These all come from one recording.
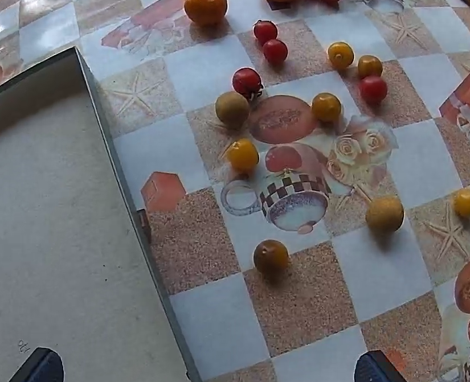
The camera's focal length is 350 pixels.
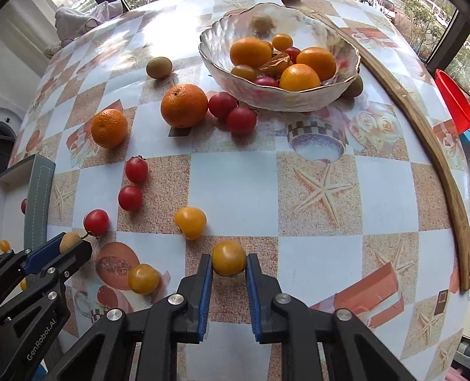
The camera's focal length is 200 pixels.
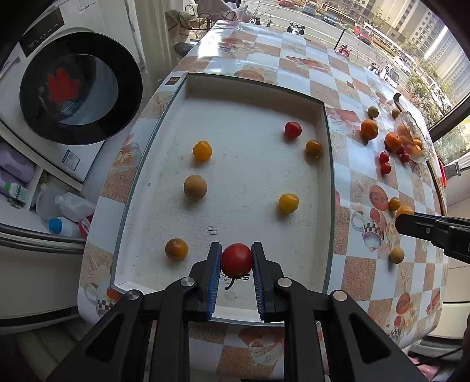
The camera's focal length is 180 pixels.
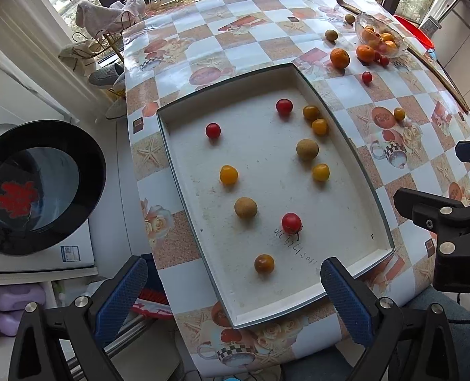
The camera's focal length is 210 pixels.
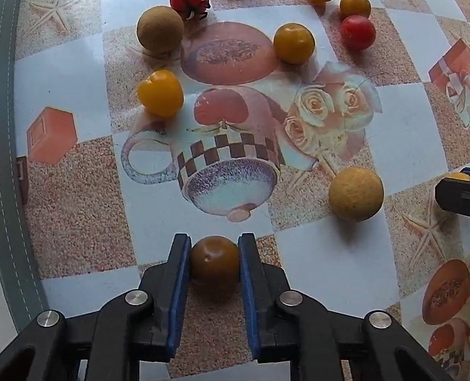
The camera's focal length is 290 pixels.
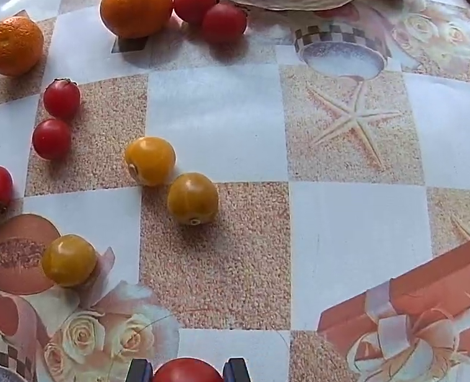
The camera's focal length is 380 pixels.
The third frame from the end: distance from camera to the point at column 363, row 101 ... 28 centimetres
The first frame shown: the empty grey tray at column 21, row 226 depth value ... 24 centimetres
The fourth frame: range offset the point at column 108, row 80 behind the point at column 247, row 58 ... 42 centimetres
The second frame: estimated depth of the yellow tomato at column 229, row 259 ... 11 centimetres
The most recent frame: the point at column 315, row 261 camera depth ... 16 centimetres
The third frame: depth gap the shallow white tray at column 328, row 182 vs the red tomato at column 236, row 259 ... 9 centimetres
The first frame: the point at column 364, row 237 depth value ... 24 centimetres
